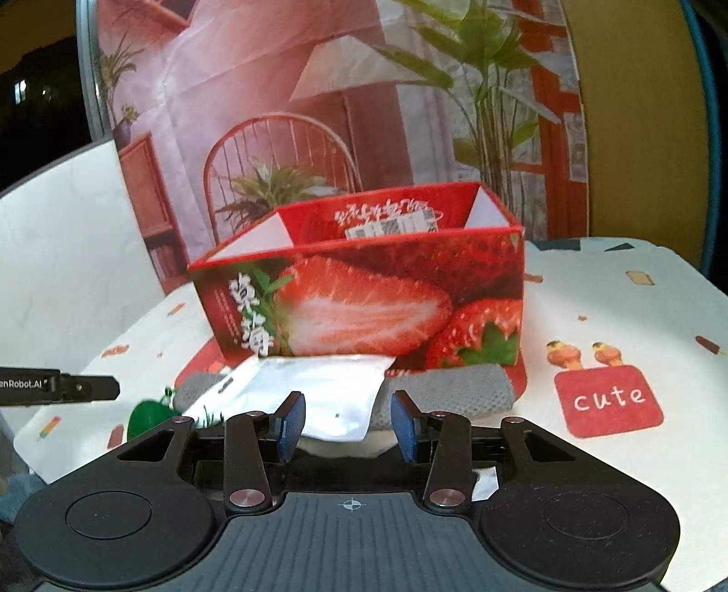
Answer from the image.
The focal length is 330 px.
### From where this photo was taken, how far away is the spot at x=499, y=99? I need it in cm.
approx. 51.2 cm

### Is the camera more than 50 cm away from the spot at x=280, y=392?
no

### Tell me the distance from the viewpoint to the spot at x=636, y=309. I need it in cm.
approx. 29.6 cm

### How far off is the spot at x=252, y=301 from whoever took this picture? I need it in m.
approx. 0.312 m

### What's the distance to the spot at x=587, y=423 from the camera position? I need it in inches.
approx. 8.0 in

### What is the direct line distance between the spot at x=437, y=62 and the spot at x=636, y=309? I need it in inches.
approx. 22.2 in

